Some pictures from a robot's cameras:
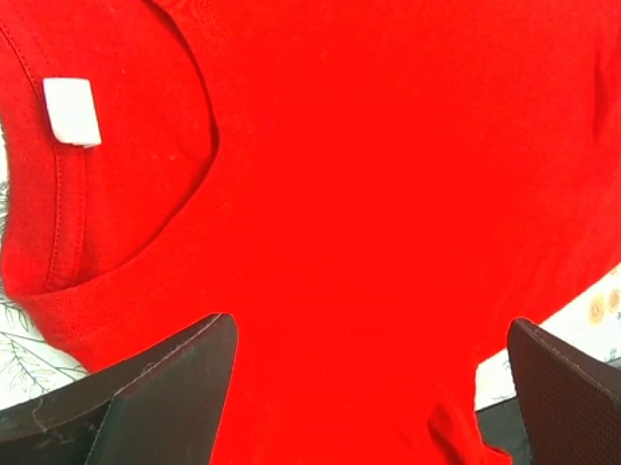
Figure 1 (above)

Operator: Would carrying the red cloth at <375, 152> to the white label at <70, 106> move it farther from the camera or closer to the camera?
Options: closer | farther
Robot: closer
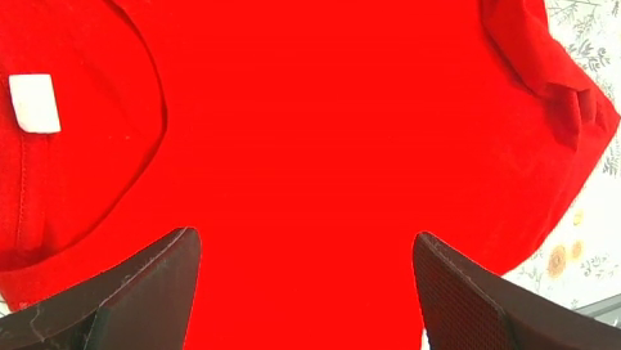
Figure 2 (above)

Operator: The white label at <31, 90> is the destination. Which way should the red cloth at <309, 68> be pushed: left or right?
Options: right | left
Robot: left
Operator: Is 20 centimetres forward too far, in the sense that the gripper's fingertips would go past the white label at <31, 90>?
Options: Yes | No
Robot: Yes
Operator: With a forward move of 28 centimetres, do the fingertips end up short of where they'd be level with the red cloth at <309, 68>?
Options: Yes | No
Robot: No
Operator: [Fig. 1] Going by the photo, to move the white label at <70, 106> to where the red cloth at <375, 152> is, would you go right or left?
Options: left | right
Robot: right
